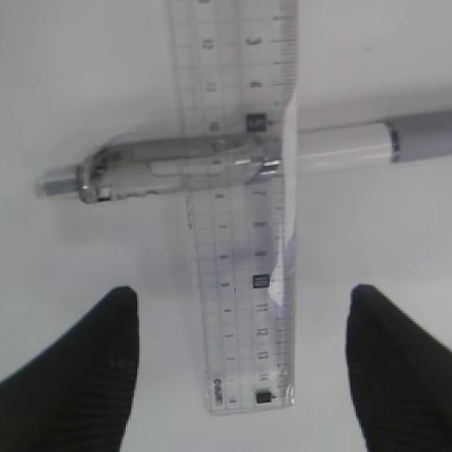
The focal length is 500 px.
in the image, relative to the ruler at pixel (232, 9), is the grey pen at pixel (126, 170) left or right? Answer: left
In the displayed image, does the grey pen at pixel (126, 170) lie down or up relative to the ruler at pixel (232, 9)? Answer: down
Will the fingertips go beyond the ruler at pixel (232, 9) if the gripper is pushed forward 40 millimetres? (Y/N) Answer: Y
